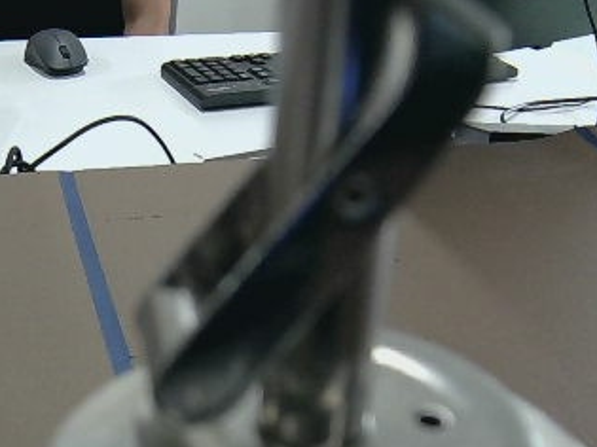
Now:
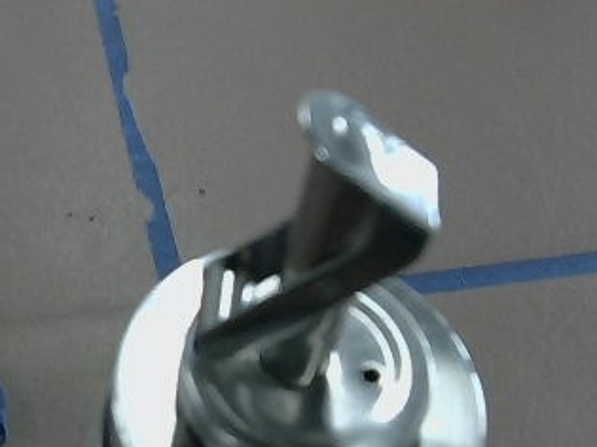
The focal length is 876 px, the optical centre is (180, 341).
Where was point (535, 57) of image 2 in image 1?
[559, 378]
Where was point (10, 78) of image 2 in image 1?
[25, 433]
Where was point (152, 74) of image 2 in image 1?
hidden
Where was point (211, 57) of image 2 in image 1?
hidden
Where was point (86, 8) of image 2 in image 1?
[101, 363]
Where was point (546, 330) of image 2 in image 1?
out of view
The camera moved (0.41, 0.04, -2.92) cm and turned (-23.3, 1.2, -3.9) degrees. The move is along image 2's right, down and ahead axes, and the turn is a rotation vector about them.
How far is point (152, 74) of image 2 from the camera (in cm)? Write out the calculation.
Same point in image 1: hidden, so can't triangulate
Estimated depth ≈ 39.3 cm
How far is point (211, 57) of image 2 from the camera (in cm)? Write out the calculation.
Same point in image 1: hidden, so can't triangulate
Estimated depth ≈ 40.3 cm
